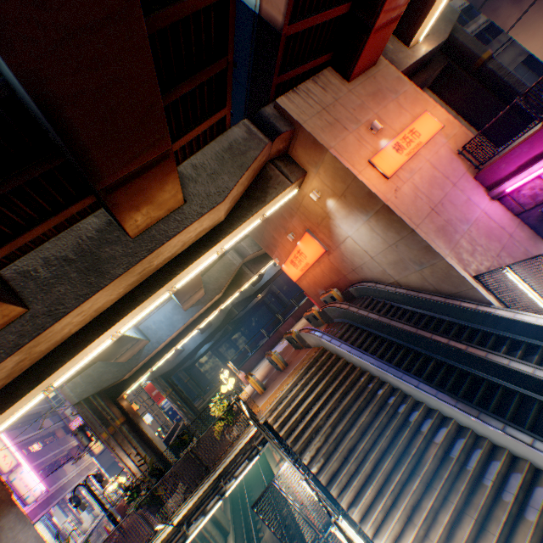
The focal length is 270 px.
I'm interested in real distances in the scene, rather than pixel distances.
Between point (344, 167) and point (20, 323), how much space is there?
1159cm

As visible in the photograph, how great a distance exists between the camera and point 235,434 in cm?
1168

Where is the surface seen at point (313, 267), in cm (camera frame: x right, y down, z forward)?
(278, -25, 1800)

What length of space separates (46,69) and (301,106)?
9316 mm

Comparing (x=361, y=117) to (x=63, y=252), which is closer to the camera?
(x=63, y=252)

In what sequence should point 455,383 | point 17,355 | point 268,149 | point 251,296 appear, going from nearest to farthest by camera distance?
point 17,355 → point 455,383 → point 268,149 → point 251,296

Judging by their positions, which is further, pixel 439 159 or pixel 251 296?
pixel 251 296

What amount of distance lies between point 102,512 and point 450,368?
134ft

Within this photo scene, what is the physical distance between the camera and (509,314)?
9.30 m

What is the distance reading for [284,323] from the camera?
2833 cm

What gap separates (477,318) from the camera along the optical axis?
33.3 feet

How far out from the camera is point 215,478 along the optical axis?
11.0 meters

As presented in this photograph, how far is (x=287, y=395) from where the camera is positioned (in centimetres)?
1187

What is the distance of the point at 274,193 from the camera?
11.7m

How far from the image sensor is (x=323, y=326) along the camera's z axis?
16219mm

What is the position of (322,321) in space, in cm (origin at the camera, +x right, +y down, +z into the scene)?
(312, 301, 1648)

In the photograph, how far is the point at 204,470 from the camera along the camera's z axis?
1079 centimetres

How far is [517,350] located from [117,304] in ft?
44.7

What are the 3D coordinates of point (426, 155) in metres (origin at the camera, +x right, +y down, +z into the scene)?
(6.59, -4.93, 11.55)

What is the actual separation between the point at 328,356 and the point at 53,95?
1208 cm

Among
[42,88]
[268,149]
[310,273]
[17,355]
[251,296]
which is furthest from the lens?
[251,296]

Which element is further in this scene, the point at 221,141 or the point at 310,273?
the point at 310,273

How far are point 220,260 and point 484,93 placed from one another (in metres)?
21.2
